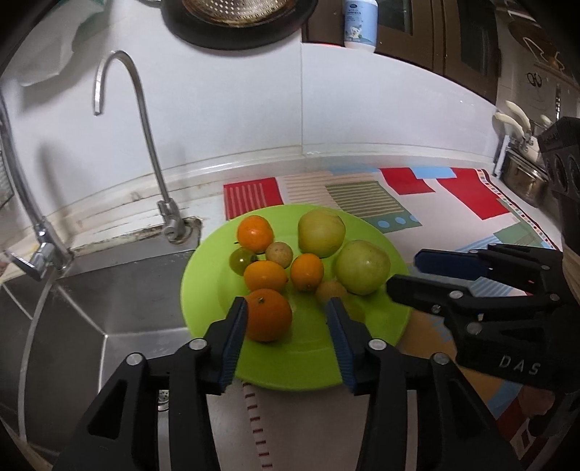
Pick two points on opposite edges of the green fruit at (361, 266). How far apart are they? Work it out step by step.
Actual size: about 4.5 cm
Endpoints: (350, 291), (373, 244)
Apparent size = sqrt((373 - 350)^2 + (291 - 244)^2) = 52 px
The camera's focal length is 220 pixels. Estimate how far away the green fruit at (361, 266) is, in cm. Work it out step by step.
Depth = focal length * actual size / apparent size = 220 * 4.5 / 52 = 19.0 cm
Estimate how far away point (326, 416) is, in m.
0.121
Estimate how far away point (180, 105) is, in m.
0.262
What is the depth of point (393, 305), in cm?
17.7
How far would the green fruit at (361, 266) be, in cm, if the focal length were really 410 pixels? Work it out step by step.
Depth = focal length * actual size / apparent size = 410 * 4.5 / 52 = 35.5 cm
